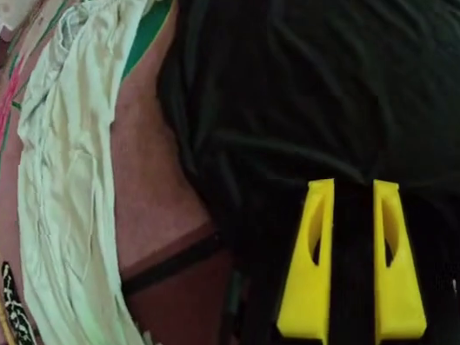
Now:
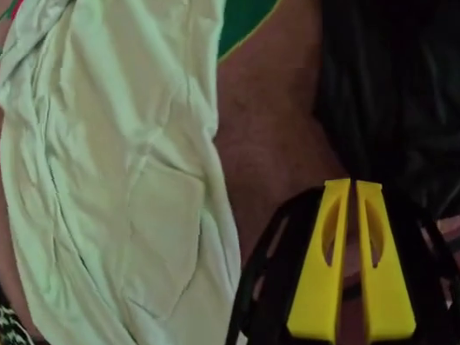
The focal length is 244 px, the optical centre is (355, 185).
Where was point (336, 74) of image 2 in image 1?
[174, 65]
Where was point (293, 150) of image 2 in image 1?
[148, 129]
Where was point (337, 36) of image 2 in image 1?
[180, 40]
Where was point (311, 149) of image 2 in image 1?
[158, 124]
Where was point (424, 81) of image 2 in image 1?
[243, 42]
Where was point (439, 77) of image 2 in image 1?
[258, 34]
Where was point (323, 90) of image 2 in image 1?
[164, 79]
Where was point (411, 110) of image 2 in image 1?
[228, 69]
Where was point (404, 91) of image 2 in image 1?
[223, 57]
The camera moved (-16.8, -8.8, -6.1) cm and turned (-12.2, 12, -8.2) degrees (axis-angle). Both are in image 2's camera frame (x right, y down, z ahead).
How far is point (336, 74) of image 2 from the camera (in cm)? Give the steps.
Match in image 1: (174, 65)
Lens distortion: too large to triangulate
Depth by eye ≈ 17.1 cm
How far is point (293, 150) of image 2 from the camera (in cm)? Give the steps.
Match in image 1: (148, 129)
Lens distortion: too large to triangulate
Depth by eye ≈ 17.8 cm
